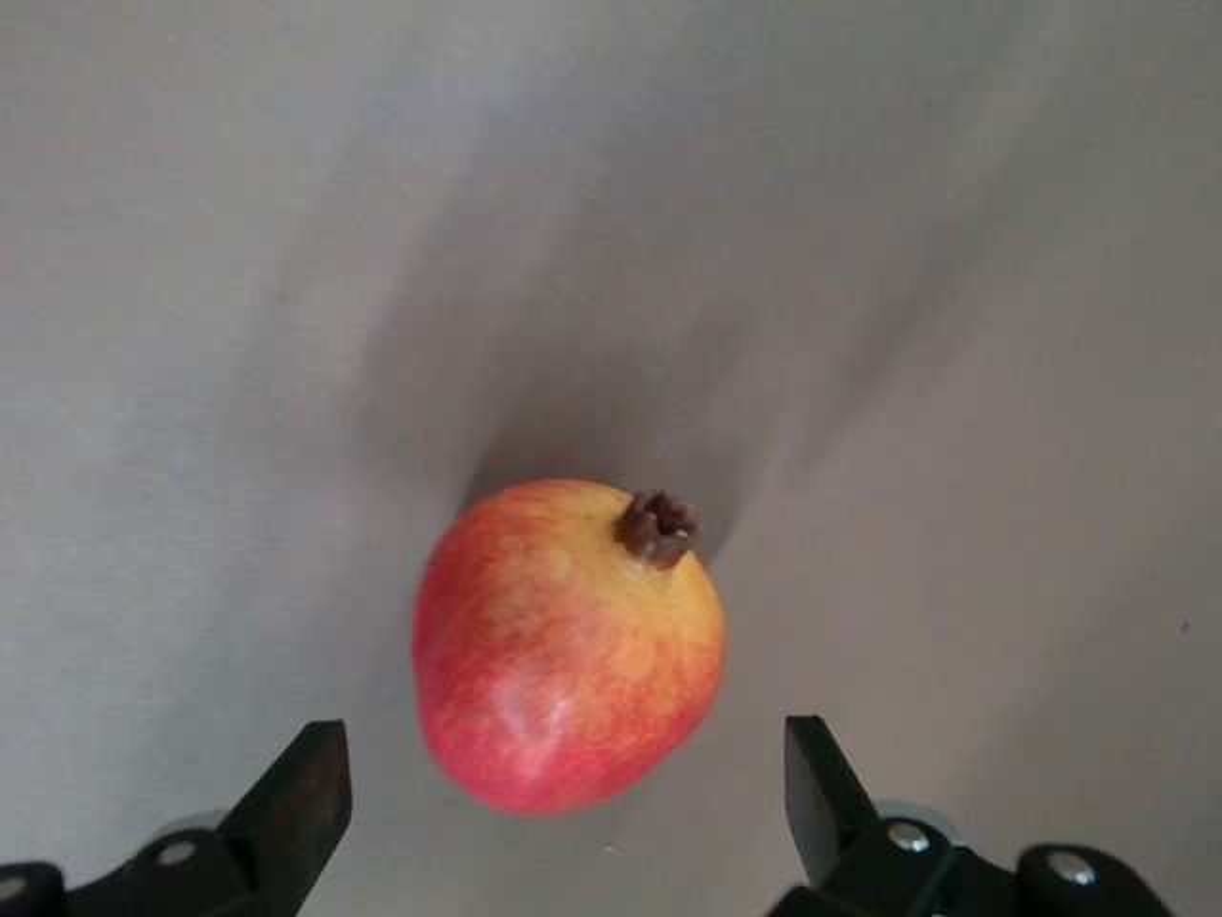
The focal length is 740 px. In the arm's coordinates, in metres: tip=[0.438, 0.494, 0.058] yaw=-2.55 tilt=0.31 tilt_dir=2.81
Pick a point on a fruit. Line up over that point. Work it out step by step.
Fruit: pixel (569, 631)
Going straight down, the gripper lands at: (566, 730)
Gap right in the image ≈ 0.001 m
Gap up in the image ≈ 0.030 m
Image right, in the arm's axes = (cos(yaw), sin(yaw)) = (cos(-2.55), sin(-2.55)) = (-0.830, -0.558)
Image up, in the arm's axes = (-sin(yaw), cos(yaw)) = (0.558, -0.830)
Move = gap right * image right + gap up * image up = 0.001 * (-0.830, -0.558) + 0.030 * (0.558, -0.830) = (0.016, -0.025) m
Goal = tip + move = (0.438, 0.494) + (0.016, -0.025) = (0.454, 0.469) m
Length of the move = sqrt(0.016^2 + (-0.025)^2) = 0.030 m
Lined up to begin with (within 0.02 m)? 0.030 >= 0.02, so no
